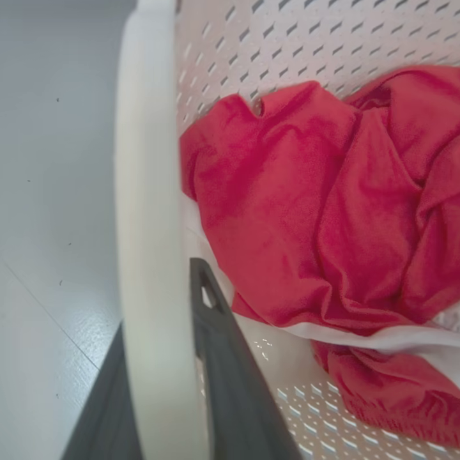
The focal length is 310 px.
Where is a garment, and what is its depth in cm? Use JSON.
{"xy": [372, 193], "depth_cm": 17.5}
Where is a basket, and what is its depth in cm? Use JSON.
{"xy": [255, 45], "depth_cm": 15.0}
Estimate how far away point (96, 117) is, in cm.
20.1
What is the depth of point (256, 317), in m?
0.20
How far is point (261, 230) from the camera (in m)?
0.18
